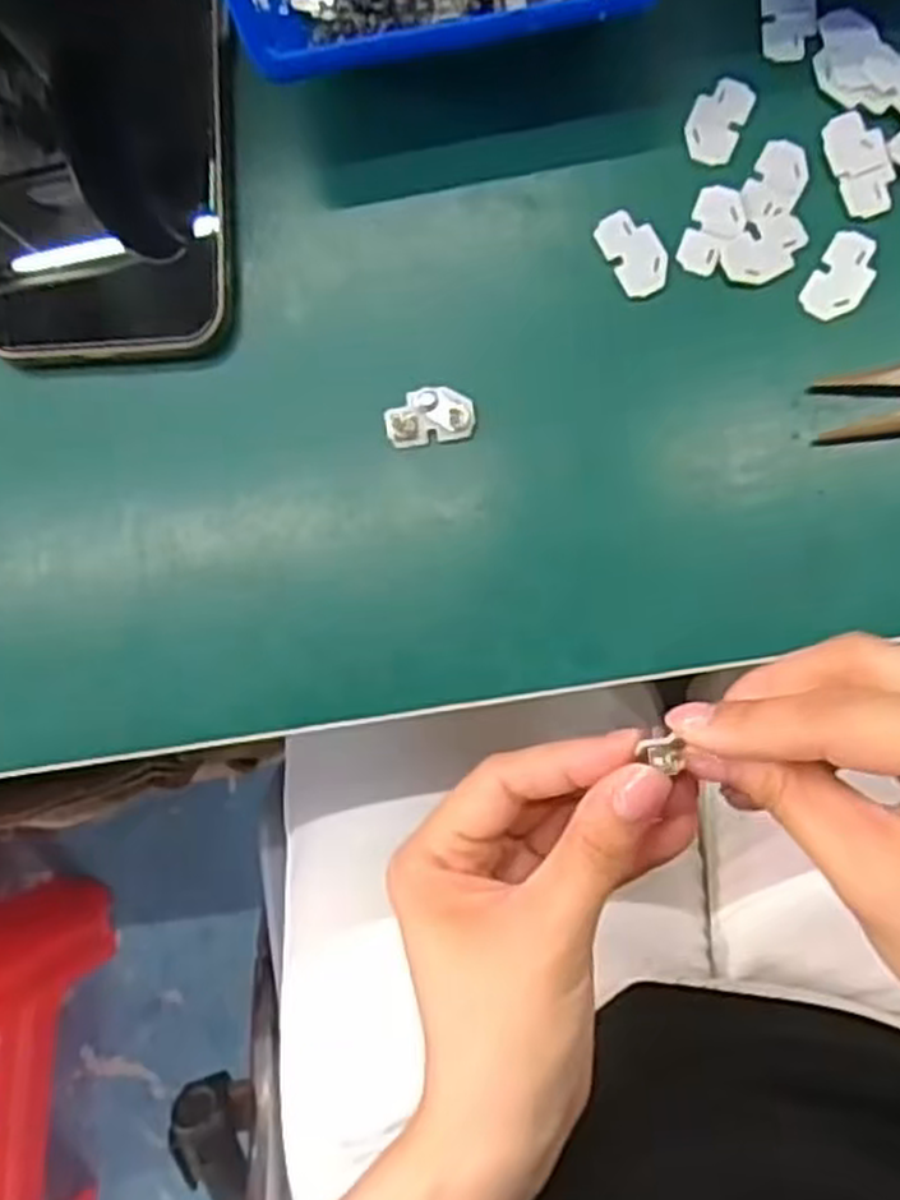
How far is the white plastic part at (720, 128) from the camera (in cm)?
30.3
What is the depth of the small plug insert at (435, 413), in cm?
30.2
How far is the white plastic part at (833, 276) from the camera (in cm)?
29.4
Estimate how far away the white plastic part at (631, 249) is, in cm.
30.1
